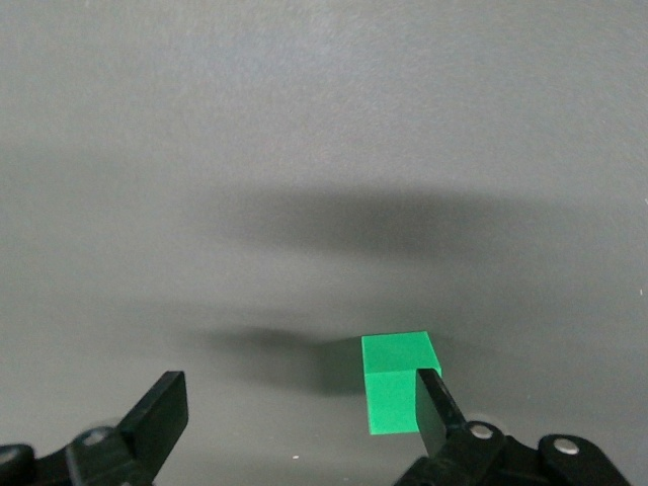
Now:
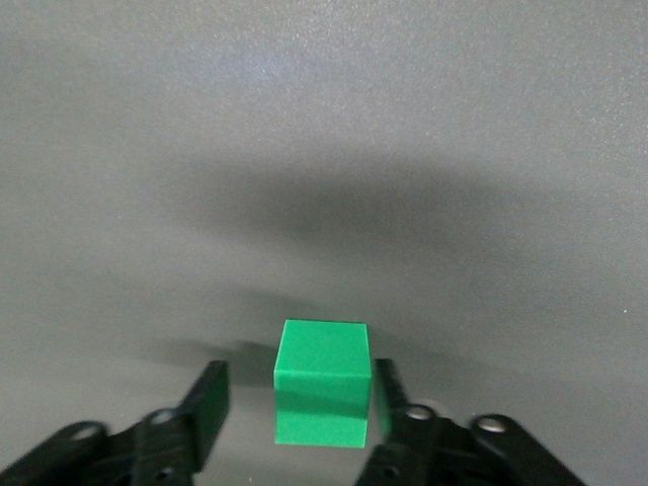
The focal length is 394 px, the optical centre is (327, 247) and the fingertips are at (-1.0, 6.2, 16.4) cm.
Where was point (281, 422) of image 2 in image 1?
[373, 415]
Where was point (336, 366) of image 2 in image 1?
[409, 365]
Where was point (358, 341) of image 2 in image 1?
[423, 345]
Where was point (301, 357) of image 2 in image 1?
[380, 362]
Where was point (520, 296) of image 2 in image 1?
[550, 291]
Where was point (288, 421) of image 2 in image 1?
[377, 414]
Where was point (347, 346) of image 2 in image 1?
[415, 350]
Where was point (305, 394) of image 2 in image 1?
[389, 390]
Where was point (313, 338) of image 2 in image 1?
[386, 347]
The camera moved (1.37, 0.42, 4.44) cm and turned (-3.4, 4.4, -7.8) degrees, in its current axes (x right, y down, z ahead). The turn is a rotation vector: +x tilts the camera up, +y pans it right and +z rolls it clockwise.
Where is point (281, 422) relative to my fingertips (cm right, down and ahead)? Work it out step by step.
Same point in image 1: (373, 415)
Lens distortion: small
Corrected for the turn = (373, 415) rotated by (3.4, -4.4, 7.8) degrees = (321, 390)
Disparity in x = 321 - 281 = 40 px
Pixels from centre = 321 - 327 = -6 px
Depth = (focal length * move right - pixels from centre * move ahead) / disparity = (394 * 1.37 - (-6) * 4.44) / 40 = (539.78 - (-26.64)) / 40 = 566.42 / 40 = 14.2 cm
Right of the camera = (x - centre x) * depth / focal length = (281 - 327) * 14.2 / 394 = -1.7 cm
Down from the camera = (y - centre y) * depth / focal length = (422 - 247) * 14.2 / 394 = 6.3 cm
From the fingertips = (right, down, depth) - fingertips = (-1.7, 6.3, 14.2) - (-1.0, 6.2, 16.4) = (-0.7, 0.1, -2.2) cm
If I closed now, would that point be between the fingertips? yes
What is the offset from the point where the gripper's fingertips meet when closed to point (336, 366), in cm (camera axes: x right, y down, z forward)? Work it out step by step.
Same point in image 1: (409, 365)
Lens distortion: small, but the parallax is too slight for a reliable depth
Depth: about 14.4 cm
Right of the camera = (x - centre x) * depth / focal length = (336 - 327) * 14.4 / 394 = 0.3 cm
Down from the camera = (y - centre y) * depth / focal length = (366 - 247) * 14.4 / 394 = 4.3 cm
From the fingertips = (right, down, depth) - fingertips = (0.3, 4.3, 14.4) - (-1.0, 6.2, 16.4) = (1.3, -1.9, -2.0) cm
If I closed now, would that point be between the fingertips? no
